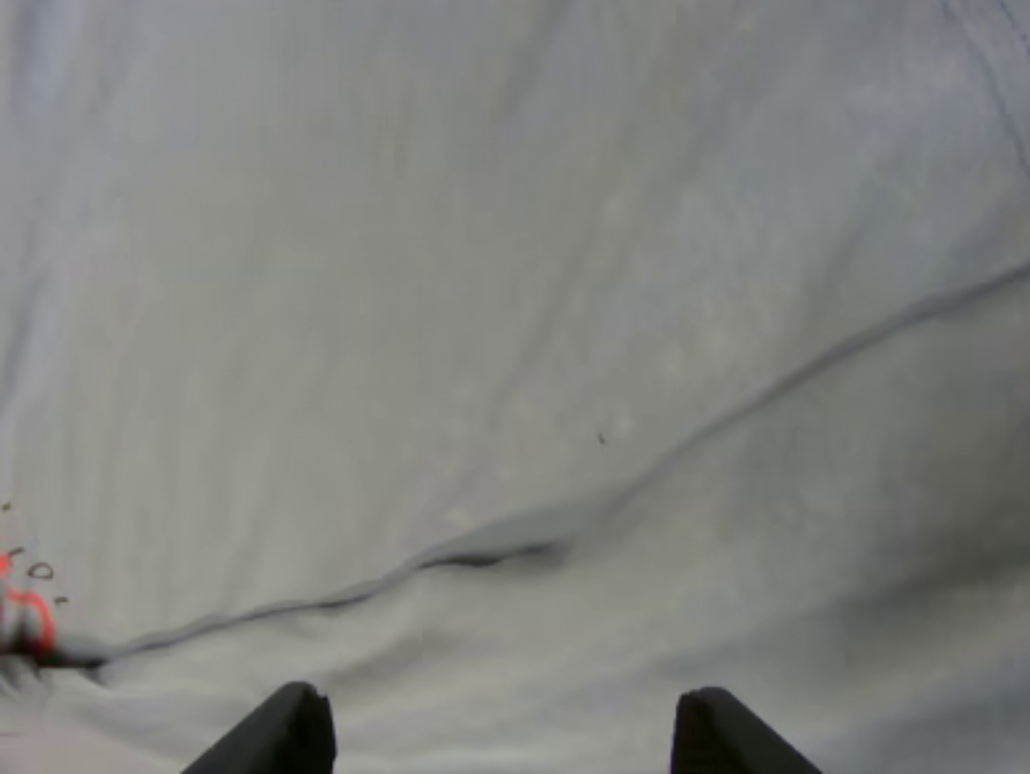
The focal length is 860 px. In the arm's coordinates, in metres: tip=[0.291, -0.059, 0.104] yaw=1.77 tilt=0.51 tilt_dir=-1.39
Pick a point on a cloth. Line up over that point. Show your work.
Cloth: pixel (516, 339)
Where the gripper would land: (761, 391)
Gap right in the picture ≈ -0.061 m
Gap up in the picture ≈ 0.001 m
Picture right, in the arm's axes = (cos(yaw), sin(yaw)) = (cos(1.77), sin(1.77)) = (-0.198, 0.980)
Picture up, in the arm's axes = (-sin(yaw), cos(yaw)) = (-0.980, -0.198)
Move = gap right × picture right + gap up × picture up = -0.061 × (-0.198, 0.980) + 0.001 × (-0.980, -0.198) = (0.011, -0.060) m
New position = tip + move = (0.291, -0.059) + (0.011, -0.060) = (0.302, -0.119) m
Distance to move = √(0.011² + (-0.060)²) = 0.061 m
Lined up before the move (within 0.02 m)? 0.061 ≥ 0.02, so no
